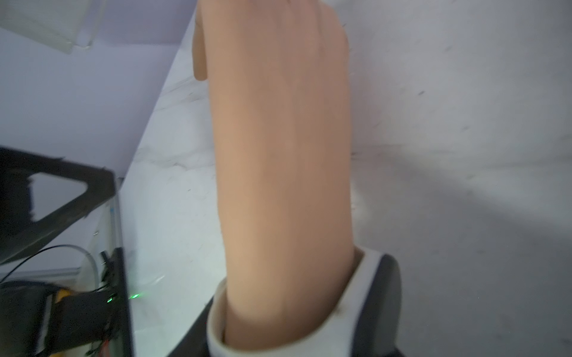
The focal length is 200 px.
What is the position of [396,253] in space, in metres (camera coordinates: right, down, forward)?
(0.056, 0.036, 0.099)

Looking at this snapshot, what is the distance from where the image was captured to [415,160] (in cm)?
10.1

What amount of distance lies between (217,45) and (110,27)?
497 millimetres

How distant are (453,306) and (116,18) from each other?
0.586 metres

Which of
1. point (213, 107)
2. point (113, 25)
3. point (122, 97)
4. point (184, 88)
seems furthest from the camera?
point (122, 97)

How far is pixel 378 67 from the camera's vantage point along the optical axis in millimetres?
125

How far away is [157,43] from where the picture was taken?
42.9 cm

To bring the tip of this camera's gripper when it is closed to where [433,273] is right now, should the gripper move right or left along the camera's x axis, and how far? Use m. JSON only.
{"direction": "right", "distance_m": 0.066}

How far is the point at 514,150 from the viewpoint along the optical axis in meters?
0.081

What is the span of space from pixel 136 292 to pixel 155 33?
45.9 cm

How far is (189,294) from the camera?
204mm

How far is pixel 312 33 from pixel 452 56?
8.4 centimetres

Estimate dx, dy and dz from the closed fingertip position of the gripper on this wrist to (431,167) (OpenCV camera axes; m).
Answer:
(0.071, -0.054, 0.001)

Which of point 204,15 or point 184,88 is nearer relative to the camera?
point 204,15

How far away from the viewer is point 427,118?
10.2 centimetres

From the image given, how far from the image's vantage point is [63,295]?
0.894 ft

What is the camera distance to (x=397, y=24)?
4.83 inches

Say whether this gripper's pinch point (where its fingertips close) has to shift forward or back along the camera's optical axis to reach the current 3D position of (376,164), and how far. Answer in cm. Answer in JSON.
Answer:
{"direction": "forward", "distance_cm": 1.8}

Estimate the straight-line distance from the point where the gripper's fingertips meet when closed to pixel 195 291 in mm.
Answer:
146

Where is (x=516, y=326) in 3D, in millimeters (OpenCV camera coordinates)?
(84, 51, 72)

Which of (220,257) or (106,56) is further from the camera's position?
(106,56)

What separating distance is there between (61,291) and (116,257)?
7.7cm

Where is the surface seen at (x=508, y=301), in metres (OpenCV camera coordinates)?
(0.084, 0.044, 0.074)

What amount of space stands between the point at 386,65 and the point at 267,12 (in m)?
0.092

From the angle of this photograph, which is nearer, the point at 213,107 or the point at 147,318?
the point at 213,107

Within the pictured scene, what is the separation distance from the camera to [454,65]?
0.325 feet

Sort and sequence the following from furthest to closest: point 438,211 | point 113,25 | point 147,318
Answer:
1. point 113,25
2. point 147,318
3. point 438,211
